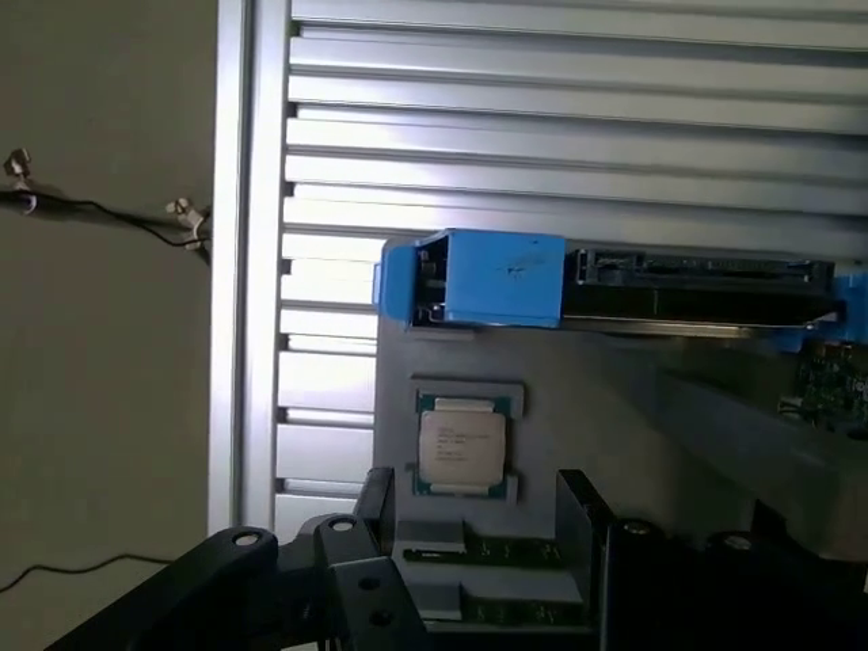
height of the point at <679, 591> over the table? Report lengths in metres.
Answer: 0.188
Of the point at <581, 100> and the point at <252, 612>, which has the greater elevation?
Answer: point at <252, 612>
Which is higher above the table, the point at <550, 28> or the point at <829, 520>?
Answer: point at <829, 520>
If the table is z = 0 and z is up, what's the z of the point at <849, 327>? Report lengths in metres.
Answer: 0.156
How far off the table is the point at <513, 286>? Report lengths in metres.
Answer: 0.160
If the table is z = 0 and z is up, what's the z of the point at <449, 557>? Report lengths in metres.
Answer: 0.032
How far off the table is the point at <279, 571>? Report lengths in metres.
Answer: 0.186
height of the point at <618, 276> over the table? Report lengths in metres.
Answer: 0.153
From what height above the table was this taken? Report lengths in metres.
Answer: 0.276
